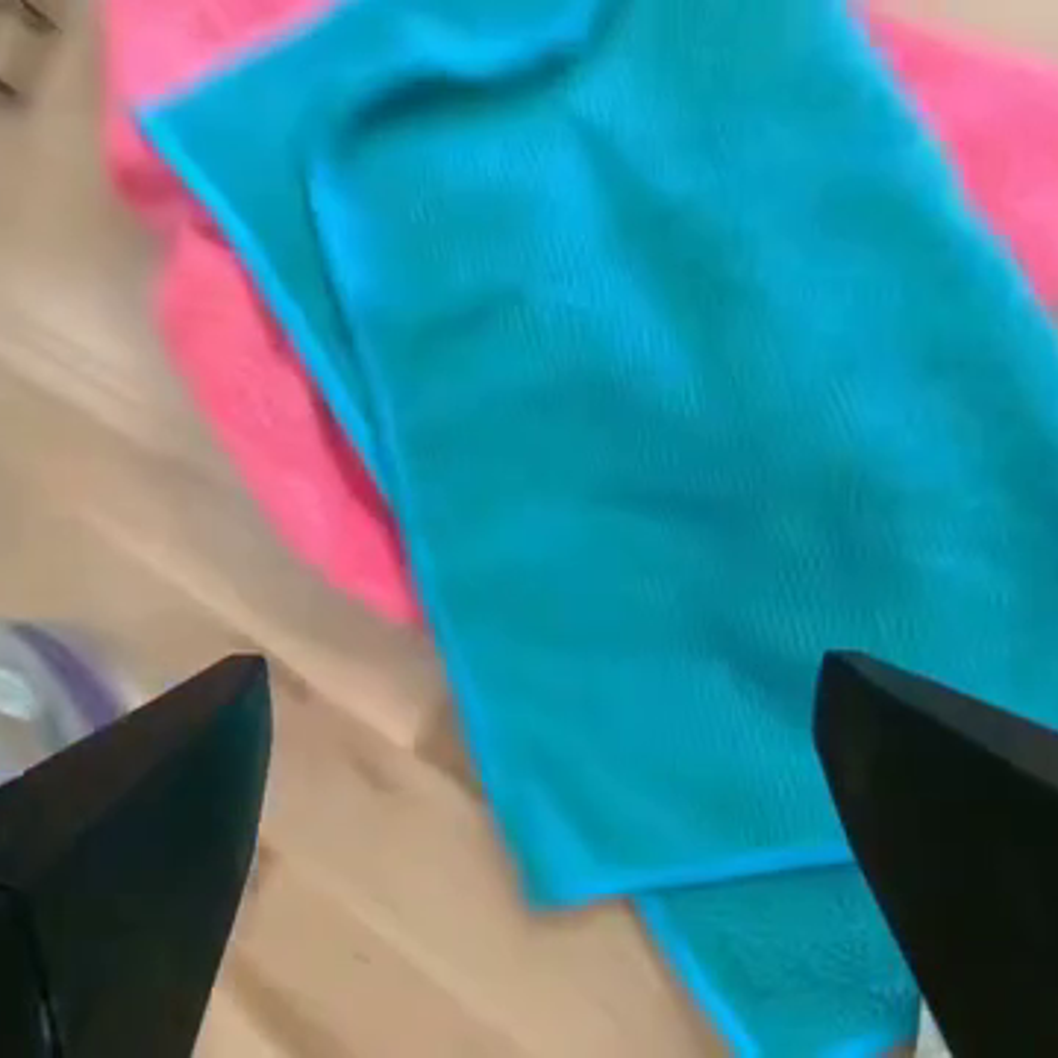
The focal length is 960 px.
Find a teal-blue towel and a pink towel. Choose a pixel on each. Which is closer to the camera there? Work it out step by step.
Teal-blue towel: pixel (742, 442), depth ~ 19.4 cm
Pink towel: pixel (254, 412), depth ~ 23.8 cm
Depths: 19.4 < 23.8
Closer: teal-blue towel
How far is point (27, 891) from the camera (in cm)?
5.9
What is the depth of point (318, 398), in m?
0.233
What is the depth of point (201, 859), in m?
0.085
